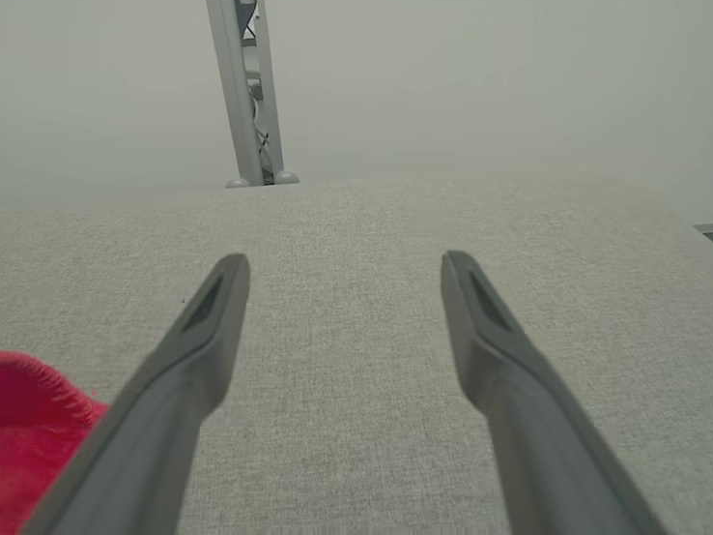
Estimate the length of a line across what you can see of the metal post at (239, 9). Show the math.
Physical size ~ 7.6 cm
Edges: (208, 15), (265, 6)
Size in pixels = sqrt((265 - 208)**2 + (15 - 6)**2) = 58 px
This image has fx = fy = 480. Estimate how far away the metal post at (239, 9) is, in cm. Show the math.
Depth = focal length * physical size / size in pixels = 480 * 7.6 / 58 = 62.9 cm
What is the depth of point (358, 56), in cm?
67.8
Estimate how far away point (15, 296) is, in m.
0.301
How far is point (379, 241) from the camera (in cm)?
34.3
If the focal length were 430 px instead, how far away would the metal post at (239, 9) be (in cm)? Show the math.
Depth = focal length * physical size / size in pixels = 430 * 7.6 / 58 = 56.3 cm
